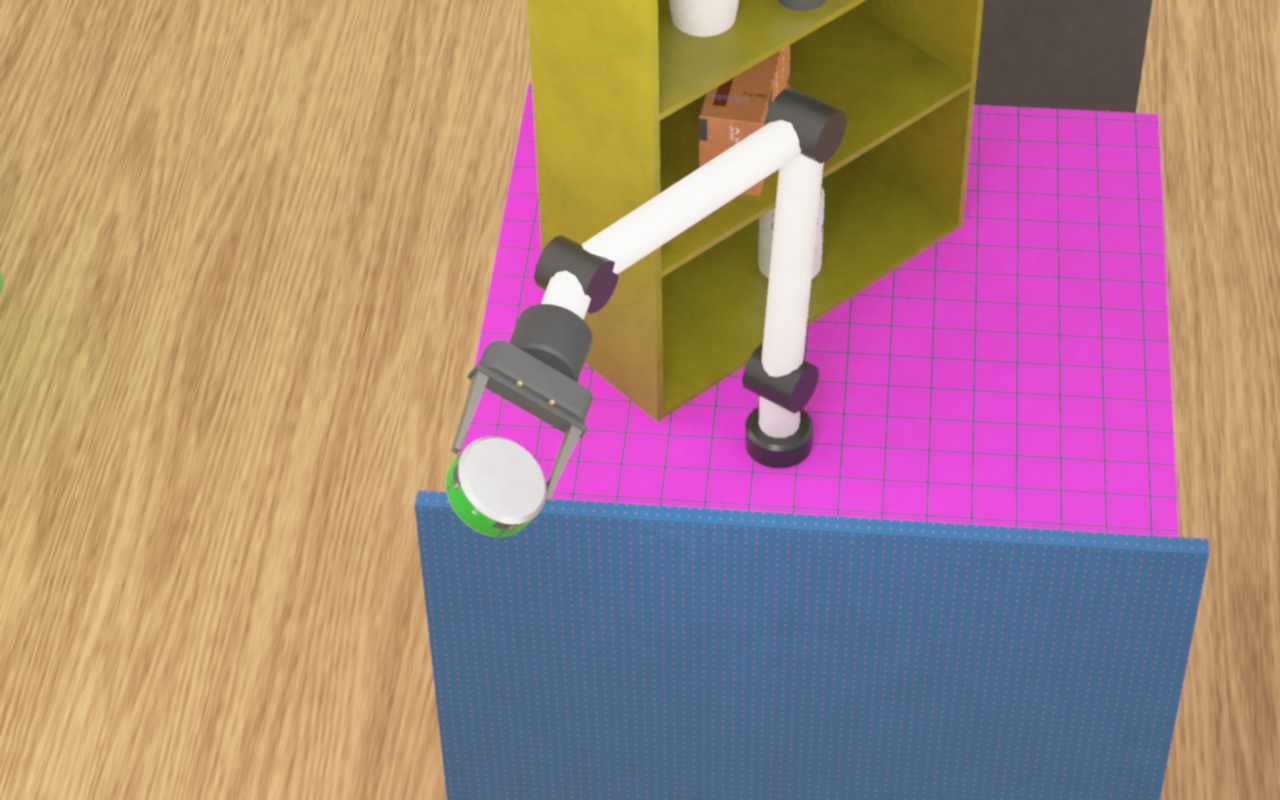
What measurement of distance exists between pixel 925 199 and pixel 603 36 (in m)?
0.65

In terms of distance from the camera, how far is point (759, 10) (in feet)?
9.13

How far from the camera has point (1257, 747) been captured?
3744 millimetres

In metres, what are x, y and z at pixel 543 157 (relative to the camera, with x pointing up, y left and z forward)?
(0.248, 0.099, 2.883)

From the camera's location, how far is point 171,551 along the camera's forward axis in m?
4.01

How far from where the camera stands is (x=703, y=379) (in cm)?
301.0

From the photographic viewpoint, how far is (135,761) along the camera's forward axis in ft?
12.33

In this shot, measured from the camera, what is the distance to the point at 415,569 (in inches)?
156.77

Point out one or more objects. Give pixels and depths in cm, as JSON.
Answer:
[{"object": "can", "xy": [496, 486], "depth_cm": 243.0}]

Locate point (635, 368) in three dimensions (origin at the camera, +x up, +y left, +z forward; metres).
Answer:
(0.033, 0.005, 2.956)

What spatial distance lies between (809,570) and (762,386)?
0.21 metres

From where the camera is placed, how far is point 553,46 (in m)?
2.75

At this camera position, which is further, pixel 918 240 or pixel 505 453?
pixel 918 240

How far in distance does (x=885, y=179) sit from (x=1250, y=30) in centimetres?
177.2

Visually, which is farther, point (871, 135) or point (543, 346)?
point (871, 135)

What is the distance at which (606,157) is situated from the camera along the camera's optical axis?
9.123 ft

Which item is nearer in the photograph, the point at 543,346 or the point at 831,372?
the point at 543,346

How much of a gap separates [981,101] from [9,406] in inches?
60.44
